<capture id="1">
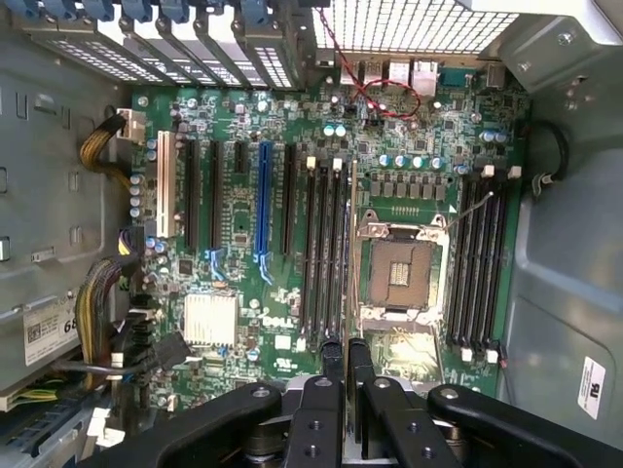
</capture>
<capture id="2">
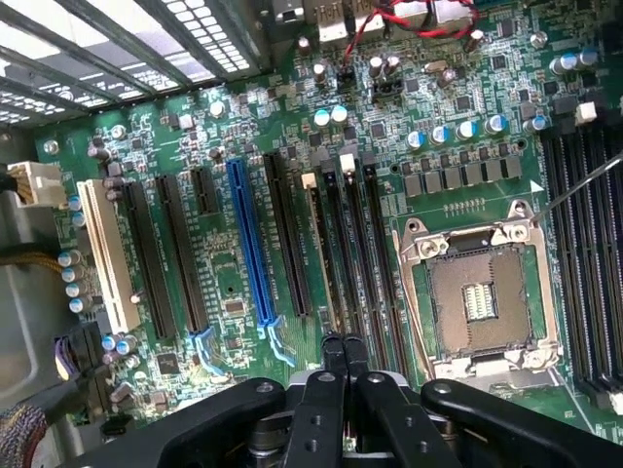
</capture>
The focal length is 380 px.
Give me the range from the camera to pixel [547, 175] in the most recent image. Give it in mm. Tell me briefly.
Its depth is about 199 millimetres.
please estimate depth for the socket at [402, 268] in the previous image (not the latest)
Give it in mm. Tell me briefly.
I'd say 319 millimetres.
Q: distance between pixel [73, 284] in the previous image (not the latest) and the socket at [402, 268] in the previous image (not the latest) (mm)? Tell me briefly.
It comes to 252 millimetres.
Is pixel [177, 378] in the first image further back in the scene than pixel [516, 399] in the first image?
yes
